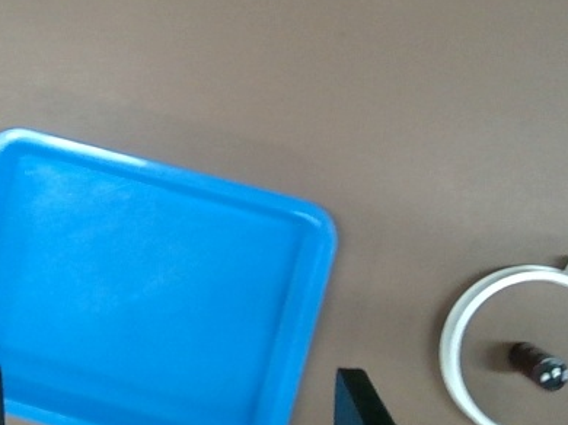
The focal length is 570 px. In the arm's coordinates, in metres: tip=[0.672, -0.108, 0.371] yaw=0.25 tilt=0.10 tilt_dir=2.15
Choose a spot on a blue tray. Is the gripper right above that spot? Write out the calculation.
Blue tray: pixel (139, 294)
Going straight down, the gripper lands at: (206, 251)
Gap right in the picture: about -0.066 m
Gap up in the picture: about -0.041 m
Picture right, in the arm's axes = (cos(yaw), sin(yaw)) = (cos(0.25), sin(0.25)) = (0.969, 0.247)
Picture up, in the arm's axes = (-sin(yaw), cos(yaw)) = (-0.247, 0.969)
Move = gap right * picture right + gap up * picture up = -0.066 * (0.969, 0.247) + (-0.041) * (-0.247, 0.969) = (-0.054, -0.056) m
New position = tip + move = (0.672, -0.108) + (-0.054, -0.056) = (0.618, -0.164) m
Length of the move = sqrt((-0.054)^2 + (-0.056)^2) = 0.078 m
Lined up (within 0.02 m)? 0.078 >= 0.02, so no
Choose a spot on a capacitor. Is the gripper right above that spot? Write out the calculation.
Capacitor: pixel (538, 364)
Going straight down, the gripper lands at: (206, 251)
Gap right in the picture: about 0.287 m
Gap up in the picture: about -0.098 m
Picture right, in the arm's axes = (cos(yaw), sin(yaw)) = (cos(0.25), sin(0.25)) = (0.969, 0.247)
Picture up, in the arm's axes = (-sin(yaw), cos(yaw)) = (-0.247, 0.969)
Move = gap right * picture right + gap up * picture up = 0.287 * (0.969, 0.247) + (-0.098) * (-0.247, 0.969) = (0.302, -0.024) m
New position = tip + move = (0.672, -0.108) + (0.302, -0.024) = (0.974, -0.132) m
Length of the move = sqrt(0.302^2 + (-0.024)^2) = 0.303 m
Lined up (within 0.02 m)? 0.303 >= 0.02, so no
